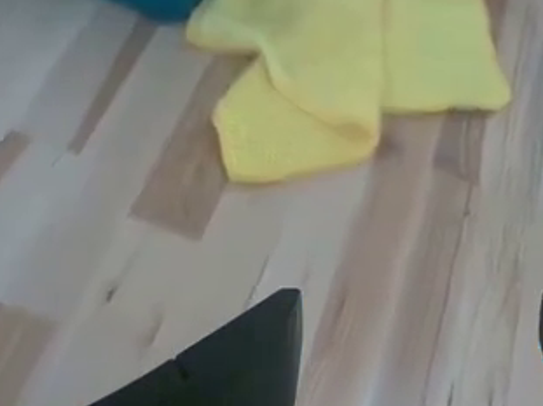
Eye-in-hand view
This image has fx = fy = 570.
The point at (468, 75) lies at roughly 44.3 centimeters from the camera.
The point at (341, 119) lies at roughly 39.9 centimeters from the camera.
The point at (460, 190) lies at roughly 40.3 centimeters from the camera.
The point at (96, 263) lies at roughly 35.3 centimeters from the camera.
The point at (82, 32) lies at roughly 41.8 centimeters from the camera.
